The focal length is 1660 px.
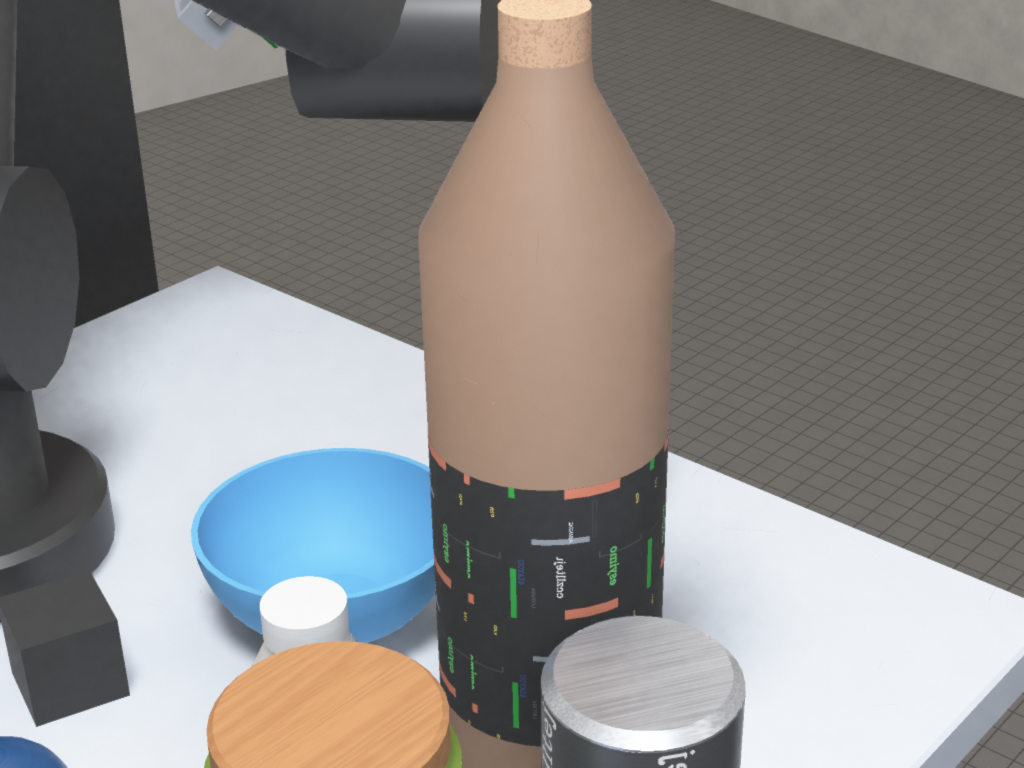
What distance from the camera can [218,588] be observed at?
2.331ft

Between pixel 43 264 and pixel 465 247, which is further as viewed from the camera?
pixel 43 264

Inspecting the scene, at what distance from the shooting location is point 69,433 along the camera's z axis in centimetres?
90.9

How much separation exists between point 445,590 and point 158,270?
253.0cm

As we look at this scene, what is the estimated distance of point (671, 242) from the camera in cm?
55.7

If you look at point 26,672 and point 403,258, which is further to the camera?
point 403,258

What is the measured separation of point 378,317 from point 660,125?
1.066 meters

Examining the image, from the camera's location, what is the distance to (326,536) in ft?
2.609

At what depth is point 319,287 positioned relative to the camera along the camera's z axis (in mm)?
2979

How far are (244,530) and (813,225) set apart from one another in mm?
2529

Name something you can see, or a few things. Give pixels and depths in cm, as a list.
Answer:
- bottle (542, 381): 54.7 cm
- bowl (323, 534): 79.5 cm

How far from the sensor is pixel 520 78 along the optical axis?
0.528 meters

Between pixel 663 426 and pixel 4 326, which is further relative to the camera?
pixel 4 326

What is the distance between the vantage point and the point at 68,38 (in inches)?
41.42

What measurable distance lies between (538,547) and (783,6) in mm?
3889

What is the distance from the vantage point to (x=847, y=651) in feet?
2.409

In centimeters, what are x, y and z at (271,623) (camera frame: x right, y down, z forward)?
(-8.2, 8.2, 56.5)

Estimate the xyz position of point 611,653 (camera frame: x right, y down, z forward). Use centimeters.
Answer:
(3.3, 8.8, 54.3)
